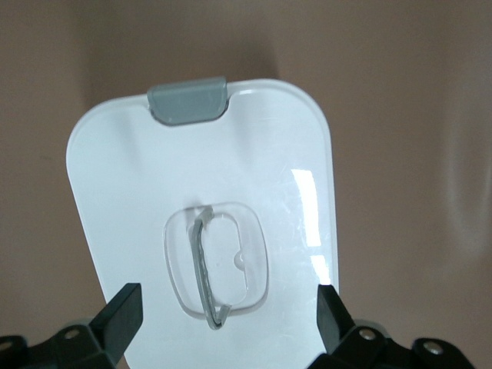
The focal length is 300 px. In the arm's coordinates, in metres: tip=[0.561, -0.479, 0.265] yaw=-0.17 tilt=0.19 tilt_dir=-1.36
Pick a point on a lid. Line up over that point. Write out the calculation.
Lid: pixel (211, 211)
Spot straight below the gripper: (228, 219)
Gap right in the image: about -0.016 m
Gap up in the image: about 0.009 m
Image right, in the arm's axes = (cos(yaw), sin(yaw)) = (cos(-0.17), sin(-0.17)) = (0.986, -0.169)
Image up, in the arm's axes = (-sin(yaw), cos(yaw)) = (0.169, 0.986)
Move = gap right * image right + gap up * image up = -0.016 * (0.986, -0.169) + 0.009 * (0.169, 0.986) = (-0.014, 0.012) m
Goal = tip + move = (0.561, -0.479) + (-0.014, 0.012) = (0.547, -0.467) m
Distance to move = sqrt((-0.014)^2 + 0.012^2) = 0.018 m
Lined up before the move (within 0.02 m)? 0.018 < 0.02, so yes
